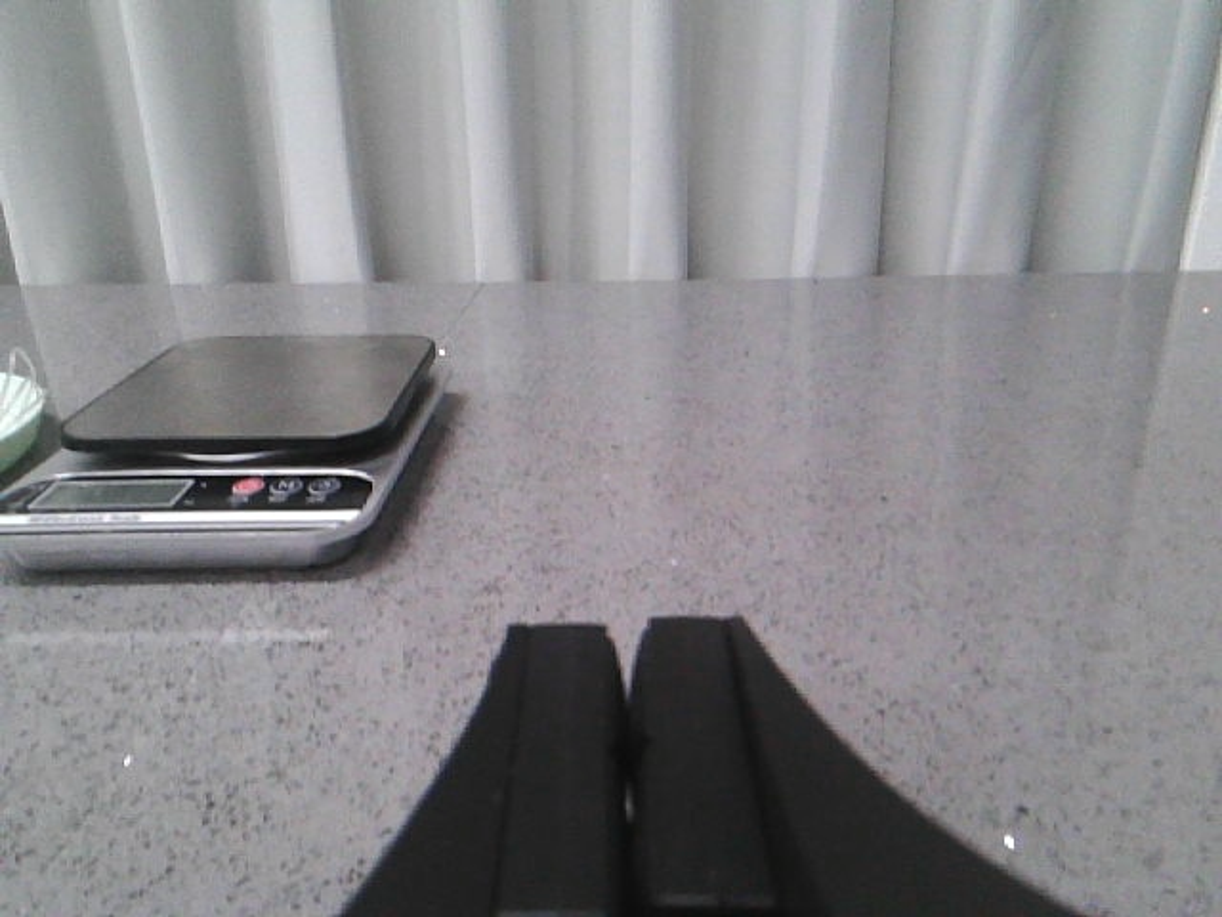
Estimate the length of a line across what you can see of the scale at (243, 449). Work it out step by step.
True size ≈ 14.9 cm
Edge pixels: (56, 452), (411, 452)
Size in pixels = 411 - 56 = 355 px
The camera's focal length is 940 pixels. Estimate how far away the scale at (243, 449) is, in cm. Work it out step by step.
Depth = focal length × true size / size in pixels = 940 × 14.9 / 355 = 39.5 cm
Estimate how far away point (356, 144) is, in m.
0.761
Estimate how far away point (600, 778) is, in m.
0.083
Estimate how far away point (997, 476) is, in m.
0.413
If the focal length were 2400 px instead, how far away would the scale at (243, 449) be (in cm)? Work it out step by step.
Depth = focal length × true size / size in pixels = 2400 × 14.9 / 355 = 100.7 cm
